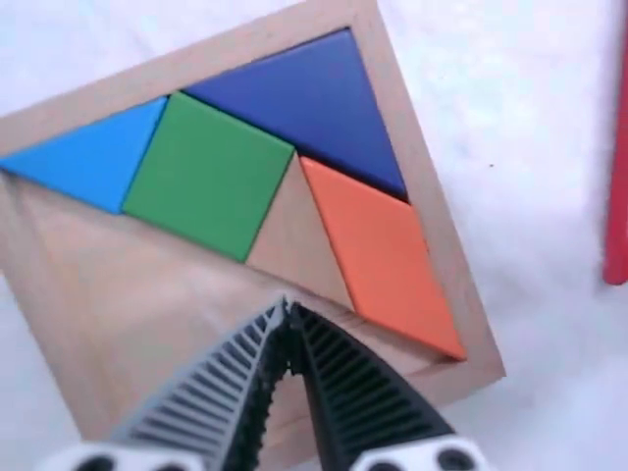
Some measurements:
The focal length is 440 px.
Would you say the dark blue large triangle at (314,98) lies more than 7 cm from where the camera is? yes
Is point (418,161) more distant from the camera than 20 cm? no
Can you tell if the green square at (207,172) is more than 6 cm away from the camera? yes
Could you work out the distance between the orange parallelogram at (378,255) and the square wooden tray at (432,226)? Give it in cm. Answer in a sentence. Going straight from the orange parallelogram at (378,255) to the square wooden tray at (432,226) covers 1.8 cm.
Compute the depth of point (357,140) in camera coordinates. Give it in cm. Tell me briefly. Point (357,140) is at a depth of 12.5 cm.
